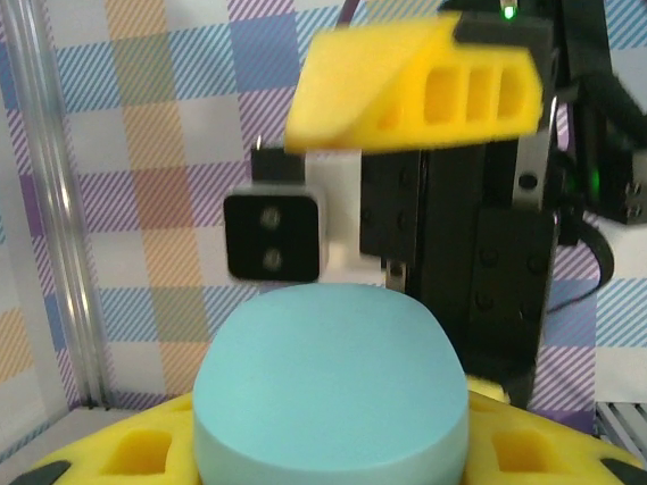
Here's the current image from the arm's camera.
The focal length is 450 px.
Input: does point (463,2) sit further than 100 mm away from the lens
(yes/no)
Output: yes
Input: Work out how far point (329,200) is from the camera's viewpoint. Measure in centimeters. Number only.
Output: 18.9
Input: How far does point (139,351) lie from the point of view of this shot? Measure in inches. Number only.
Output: 27.8
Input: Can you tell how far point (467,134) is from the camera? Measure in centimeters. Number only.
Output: 9.3
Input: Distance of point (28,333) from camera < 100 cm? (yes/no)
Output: yes
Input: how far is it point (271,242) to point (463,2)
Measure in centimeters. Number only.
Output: 14.0
